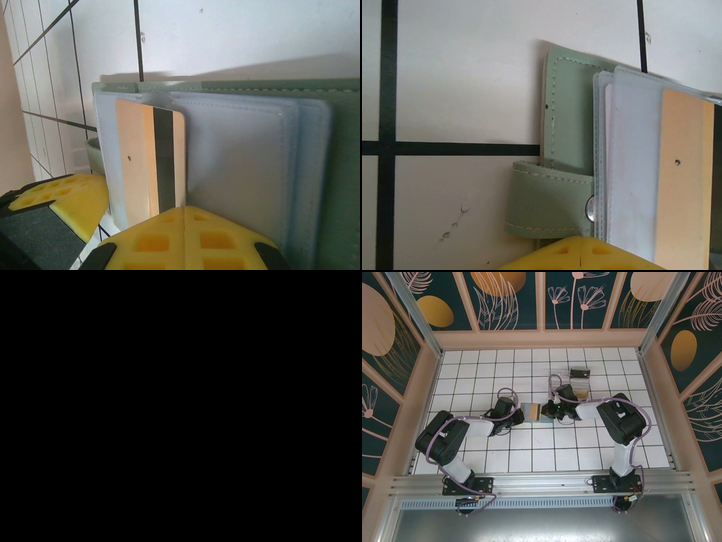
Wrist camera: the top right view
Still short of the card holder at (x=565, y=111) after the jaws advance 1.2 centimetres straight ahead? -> Yes.
